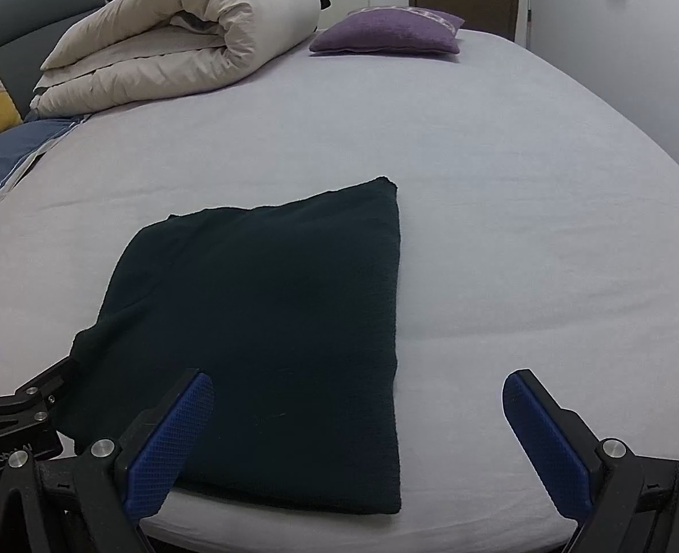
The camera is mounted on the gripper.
Question: What's the distance to pixel (355, 146) from the camera position? Reply in plain English.
Answer: About 465 millimetres from the camera.

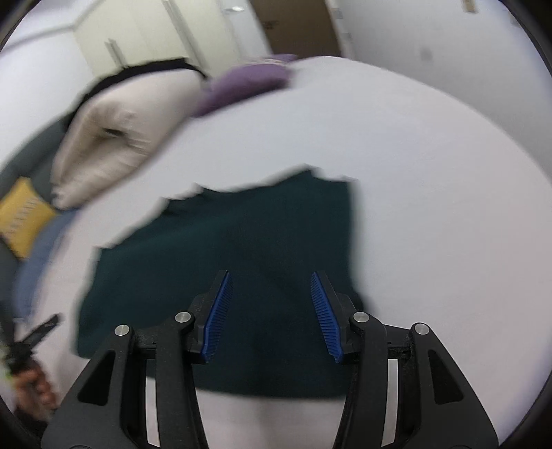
Question: What's the distance to pixel (312, 249) from the camera position? Reply in plain English.
Answer: About 230 millimetres from the camera.

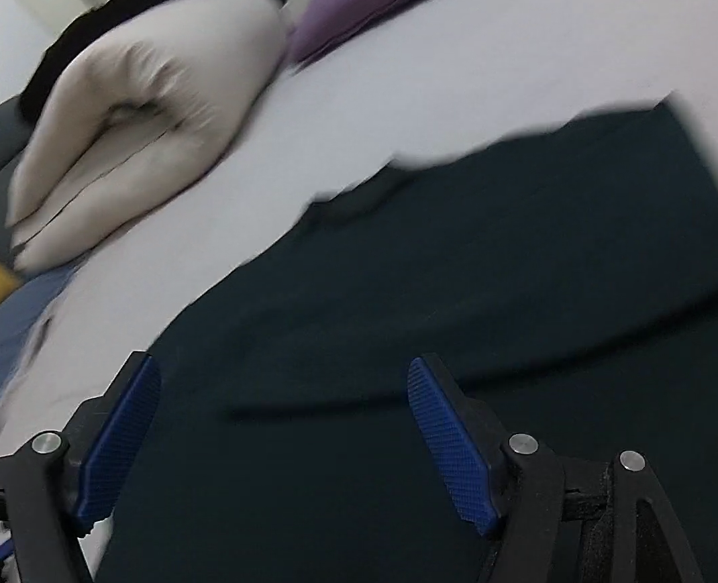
Question: What's the distance to pixel (265, 276) from the camera position? Reply in plain English.
Answer: About 396 millimetres from the camera.

